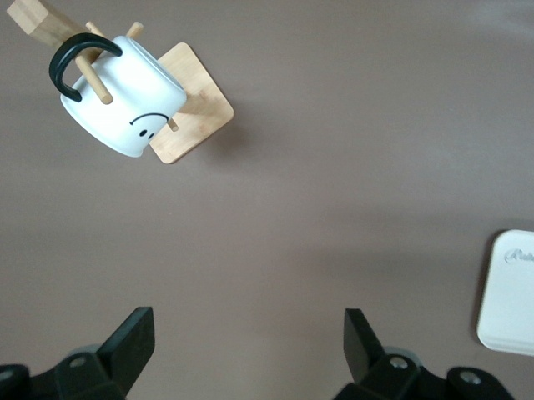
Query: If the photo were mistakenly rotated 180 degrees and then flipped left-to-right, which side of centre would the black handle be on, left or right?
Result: left
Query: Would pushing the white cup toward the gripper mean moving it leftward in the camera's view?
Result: no
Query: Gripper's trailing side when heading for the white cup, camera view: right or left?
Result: right
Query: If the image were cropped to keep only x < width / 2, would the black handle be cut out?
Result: no
